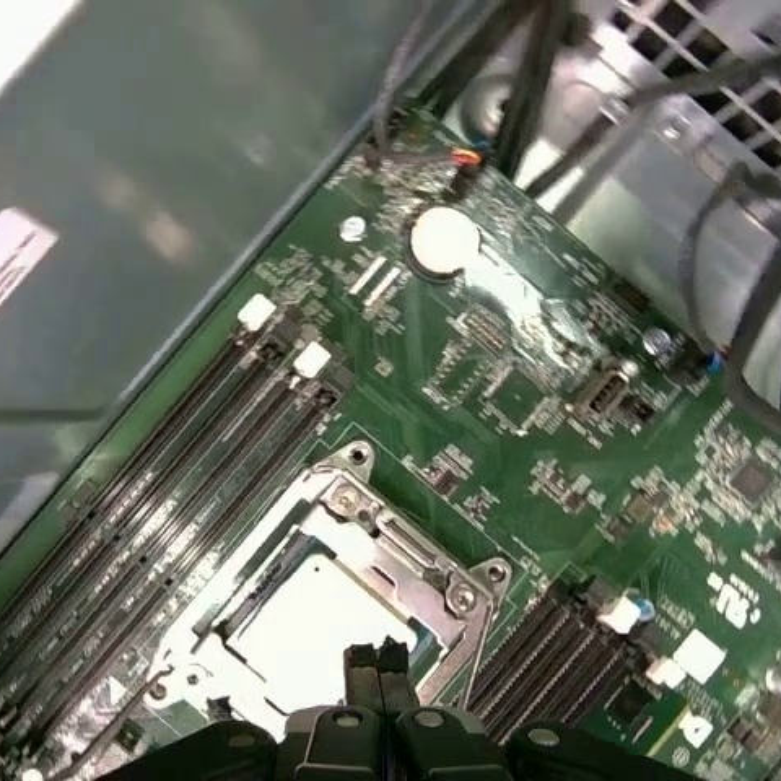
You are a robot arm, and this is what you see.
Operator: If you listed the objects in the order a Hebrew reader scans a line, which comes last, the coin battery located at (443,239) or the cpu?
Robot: the cpu
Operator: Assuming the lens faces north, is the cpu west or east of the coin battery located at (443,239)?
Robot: west
